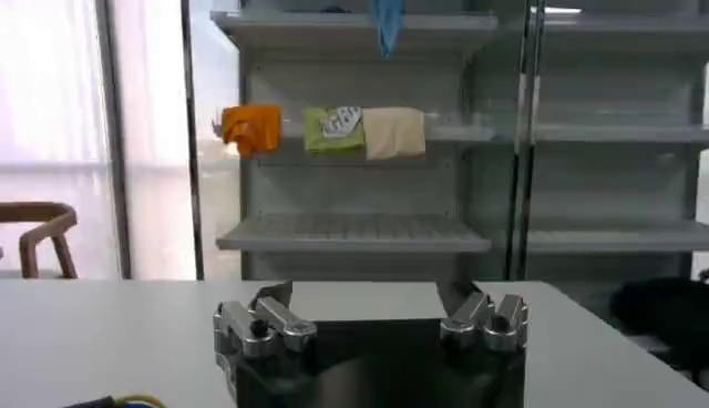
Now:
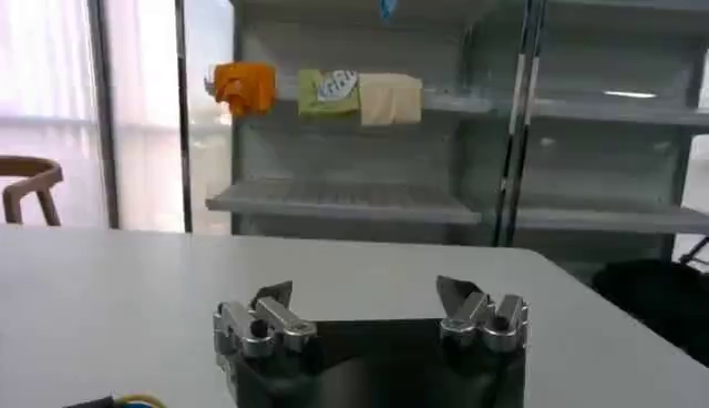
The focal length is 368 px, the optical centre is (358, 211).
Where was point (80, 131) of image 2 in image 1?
[93, 173]
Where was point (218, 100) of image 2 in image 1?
[226, 141]
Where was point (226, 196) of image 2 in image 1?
[236, 234]
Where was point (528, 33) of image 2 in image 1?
[527, 63]
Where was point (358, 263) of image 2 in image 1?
[371, 305]
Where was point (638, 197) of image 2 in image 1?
[650, 216]
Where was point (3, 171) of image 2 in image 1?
[21, 217]
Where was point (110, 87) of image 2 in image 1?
[121, 130]
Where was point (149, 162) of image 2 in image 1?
[159, 201]
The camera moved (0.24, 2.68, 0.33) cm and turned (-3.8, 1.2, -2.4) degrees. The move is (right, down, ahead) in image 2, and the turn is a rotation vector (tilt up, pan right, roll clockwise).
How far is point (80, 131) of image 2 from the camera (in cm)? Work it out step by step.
In image 1: (93, 173)
Lens distortion: small
Without the rotation = (93, 173) rotated by (3.8, -1.2, 2.4) degrees = (81, 136)
Disparity in y = 136 − 131 = 5 px, too small to triangulate
Depth ≈ 176.6 cm
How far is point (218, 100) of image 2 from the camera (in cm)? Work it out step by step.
In image 1: (226, 141)
Lens distortion: small
Without the rotation = (226, 141) rotated by (3.8, -1.2, 2.4) degrees = (219, 109)
Disparity in y = 109 − 100 = 9 px, too small to triangulate
Depth ≈ 112.3 cm
